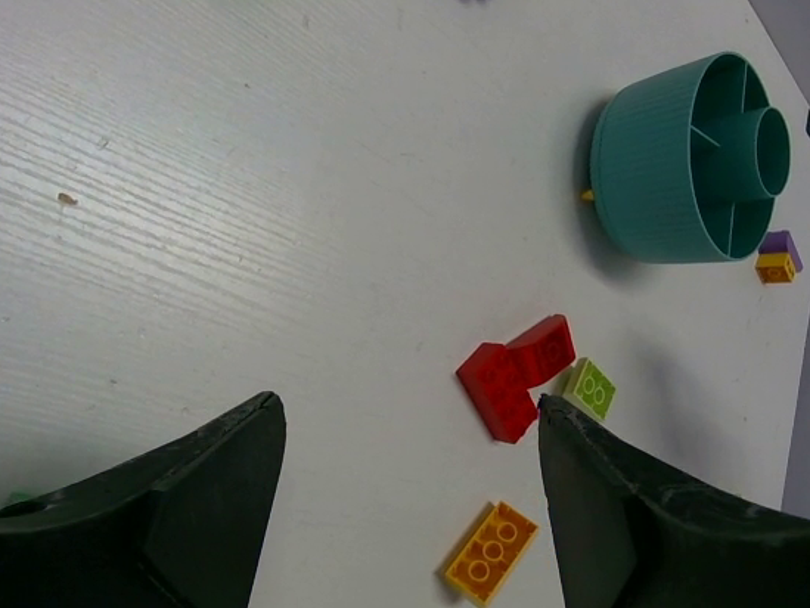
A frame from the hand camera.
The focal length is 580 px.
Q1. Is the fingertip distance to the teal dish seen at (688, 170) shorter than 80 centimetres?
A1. Yes.

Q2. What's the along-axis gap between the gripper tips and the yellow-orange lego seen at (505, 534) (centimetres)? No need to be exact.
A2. 7

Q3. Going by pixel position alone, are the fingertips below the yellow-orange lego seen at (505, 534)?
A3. No.

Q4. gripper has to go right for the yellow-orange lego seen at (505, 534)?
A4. Yes.

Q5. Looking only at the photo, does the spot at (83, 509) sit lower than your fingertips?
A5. Yes.

